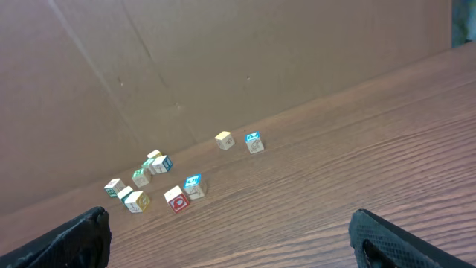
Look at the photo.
* **the cream cube located at (194, 186) sideways correction:** 3.0 inches left.
* **required lateral move for the white cube located at (253, 137):** Right.
* **forward reach from the gripper tips to the cream cube located at (194, 186):** 10.9 inches.
* **forward distance from fingertips along the tool axis to the white cube located at (253, 137):** 14.4 inches.
